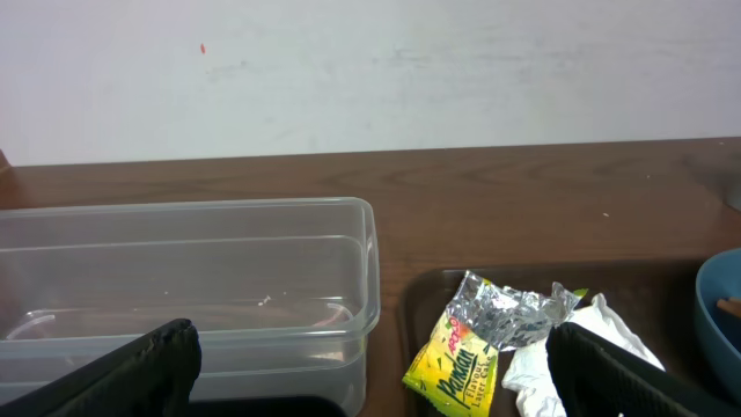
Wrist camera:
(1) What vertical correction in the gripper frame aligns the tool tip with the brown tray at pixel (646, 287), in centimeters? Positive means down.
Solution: 13.4
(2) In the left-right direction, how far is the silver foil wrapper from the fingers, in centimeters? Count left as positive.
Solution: -10.7
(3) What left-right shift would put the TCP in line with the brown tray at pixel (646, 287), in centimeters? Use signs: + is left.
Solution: -24.1
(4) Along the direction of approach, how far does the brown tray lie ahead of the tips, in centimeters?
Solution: 19.4
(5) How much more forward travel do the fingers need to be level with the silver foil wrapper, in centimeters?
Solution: 15.2
